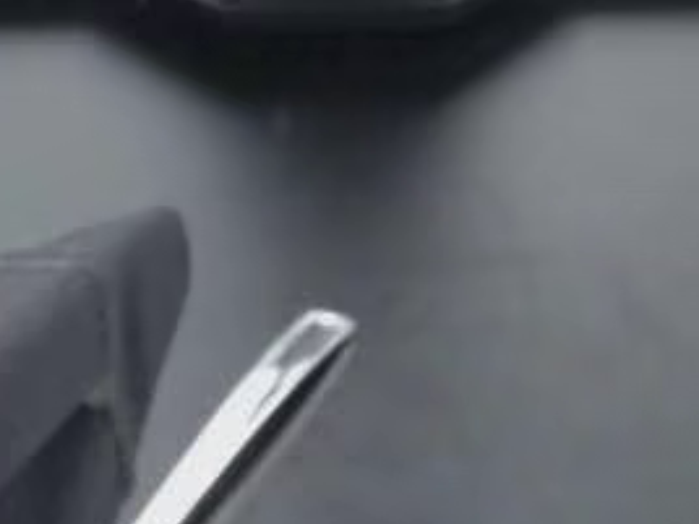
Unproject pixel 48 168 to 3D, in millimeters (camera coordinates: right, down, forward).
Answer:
(-99, -31, 560)

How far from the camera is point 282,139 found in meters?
0.568

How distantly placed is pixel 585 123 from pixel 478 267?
81 mm

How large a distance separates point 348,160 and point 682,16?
0.487 feet

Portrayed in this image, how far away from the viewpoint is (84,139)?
57.0cm

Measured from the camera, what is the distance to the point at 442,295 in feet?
1.682

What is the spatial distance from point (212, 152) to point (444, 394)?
0.132 metres

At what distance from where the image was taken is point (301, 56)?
60.2cm

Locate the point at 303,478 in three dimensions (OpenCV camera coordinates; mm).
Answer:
(-12, 59, 464)

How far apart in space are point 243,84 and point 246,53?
18mm

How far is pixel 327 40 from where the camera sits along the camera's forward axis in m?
0.608

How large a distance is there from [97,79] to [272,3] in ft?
0.221

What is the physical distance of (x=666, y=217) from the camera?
21.08 inches

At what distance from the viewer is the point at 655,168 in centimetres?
55.3

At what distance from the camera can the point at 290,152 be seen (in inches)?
22.16

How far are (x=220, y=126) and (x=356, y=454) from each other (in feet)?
0.501

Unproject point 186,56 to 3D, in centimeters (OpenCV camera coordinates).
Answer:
(-5.9, -7.4, 60.4)

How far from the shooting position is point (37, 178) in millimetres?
557
